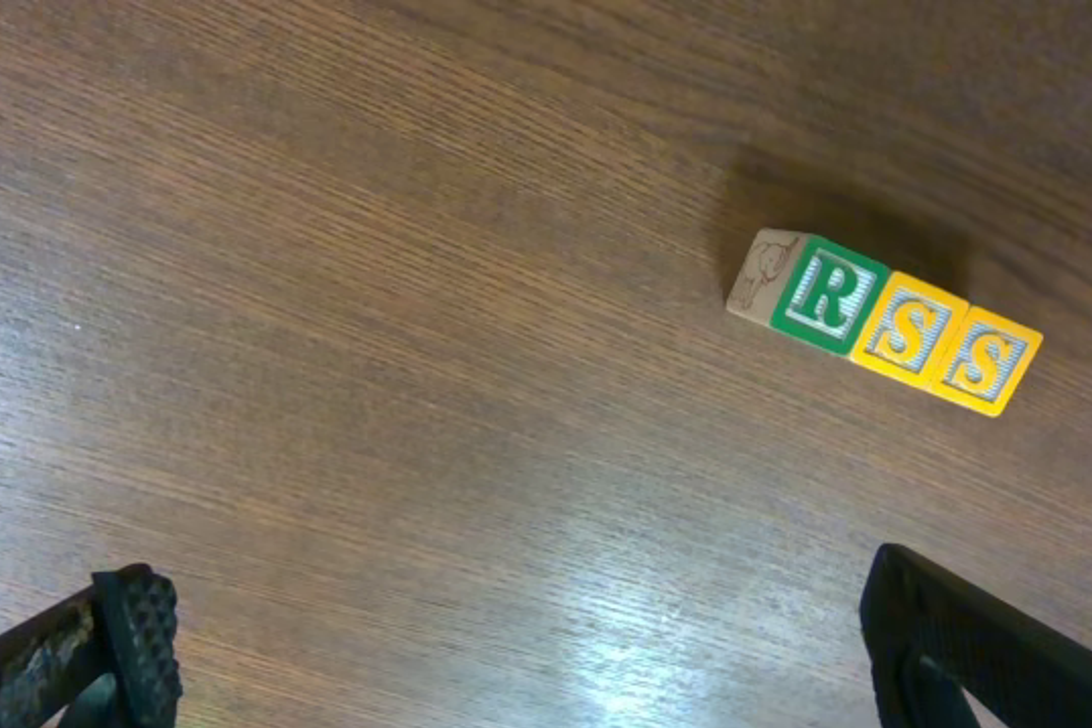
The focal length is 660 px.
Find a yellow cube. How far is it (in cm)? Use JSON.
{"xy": [918, 313], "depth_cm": 20.4}
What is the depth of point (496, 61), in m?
0.20
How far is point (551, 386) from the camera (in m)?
0.23
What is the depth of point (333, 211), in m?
0.21
